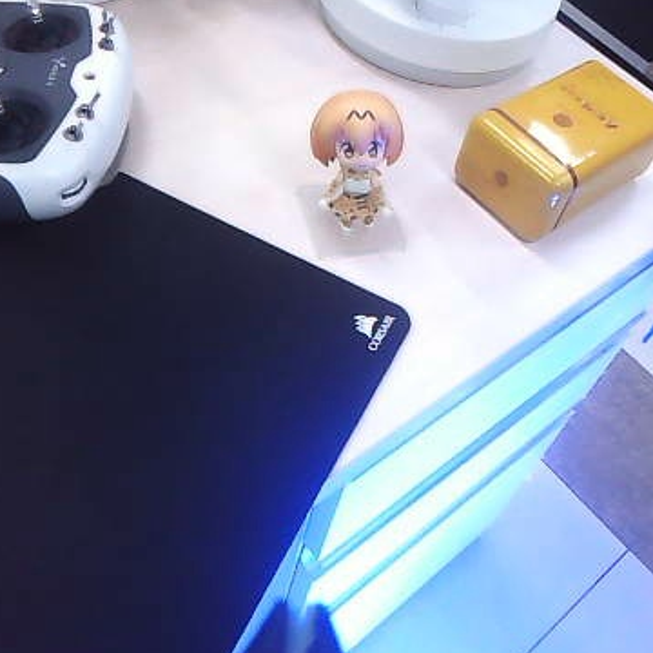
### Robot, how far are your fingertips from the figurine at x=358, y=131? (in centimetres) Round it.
That's about 40 centimetres.

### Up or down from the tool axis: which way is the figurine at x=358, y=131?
The gripper should go down.

